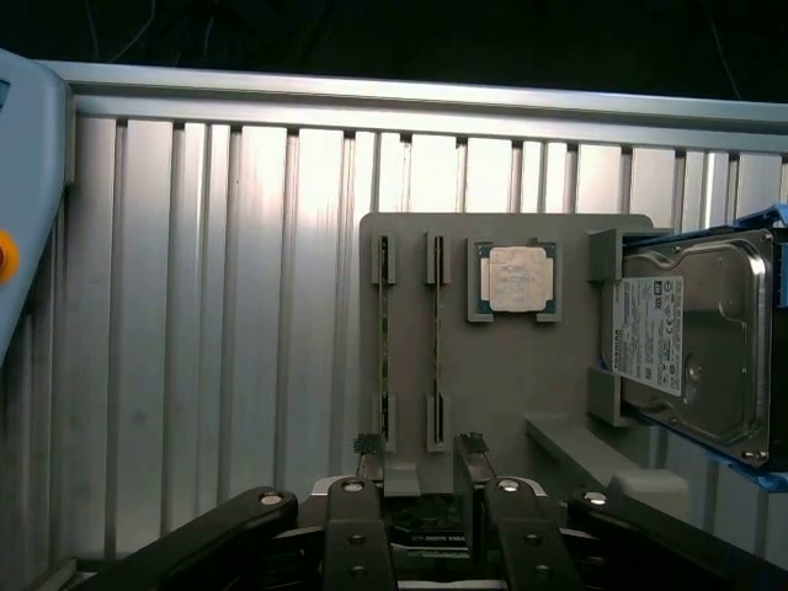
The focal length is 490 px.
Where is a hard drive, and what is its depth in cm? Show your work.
Position in the image: (693, 326)
Edge pixels: (695, 234), (695, 438)
Size in the image = 438 - 234 = 204 px
Actual size ≈ 10.1 cm
Depth = focal length · actual size / size in the image = 490 · 10.1 / 204 = 24.3 cm
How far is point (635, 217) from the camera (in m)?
0.343
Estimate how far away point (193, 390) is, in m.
0.342
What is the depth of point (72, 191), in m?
0.336
